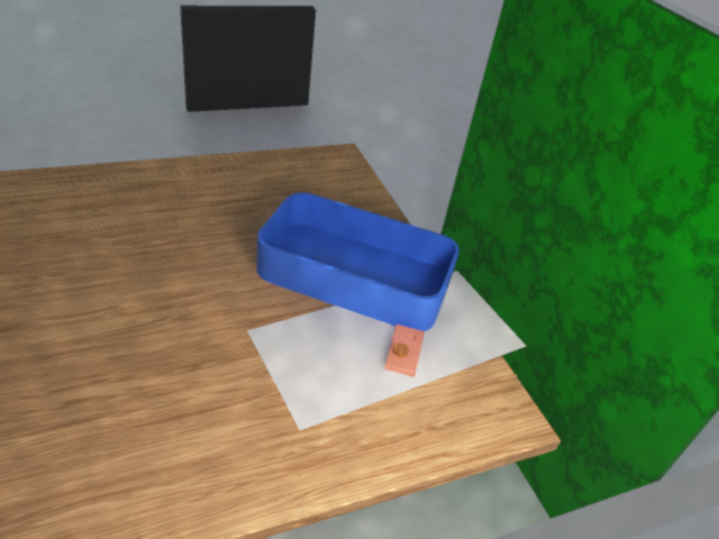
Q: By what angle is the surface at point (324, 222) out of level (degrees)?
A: 89
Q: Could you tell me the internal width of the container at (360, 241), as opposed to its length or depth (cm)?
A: 18.3
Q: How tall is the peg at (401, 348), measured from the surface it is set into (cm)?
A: 0.8
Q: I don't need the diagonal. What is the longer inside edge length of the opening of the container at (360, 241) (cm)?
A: 34.0
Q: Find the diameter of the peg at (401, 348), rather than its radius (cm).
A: 2.6
